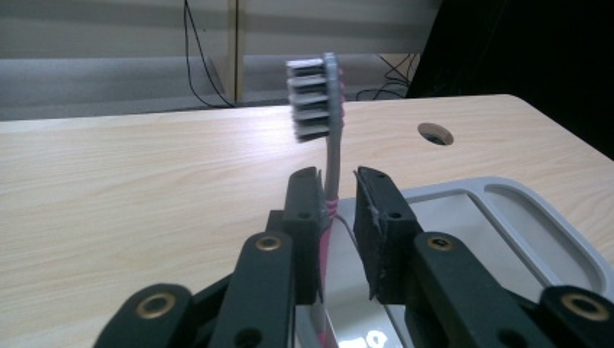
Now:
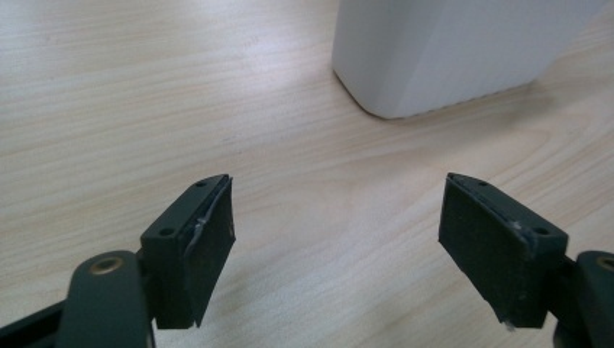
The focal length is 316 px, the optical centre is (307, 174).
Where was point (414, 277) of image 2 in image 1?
out of view
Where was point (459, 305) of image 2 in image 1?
out of view
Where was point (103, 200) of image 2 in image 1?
out of view
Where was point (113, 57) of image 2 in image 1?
[53, 310]
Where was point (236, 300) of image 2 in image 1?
out of view
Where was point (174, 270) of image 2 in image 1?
on the gripper
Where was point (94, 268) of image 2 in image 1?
on the gripper
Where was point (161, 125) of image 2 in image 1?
out of view
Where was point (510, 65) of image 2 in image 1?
out of view
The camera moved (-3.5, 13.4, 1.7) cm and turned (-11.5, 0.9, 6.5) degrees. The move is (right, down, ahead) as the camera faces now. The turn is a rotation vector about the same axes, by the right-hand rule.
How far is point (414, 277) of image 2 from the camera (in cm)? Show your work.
Same point in image 1: out of view, so can't triangulate
Depth by eye ≈ 13.1 cm
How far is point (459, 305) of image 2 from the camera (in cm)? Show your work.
Same point in image 1: out of view, so can't triangulate
Depth by eye ≈ 12.7 cm
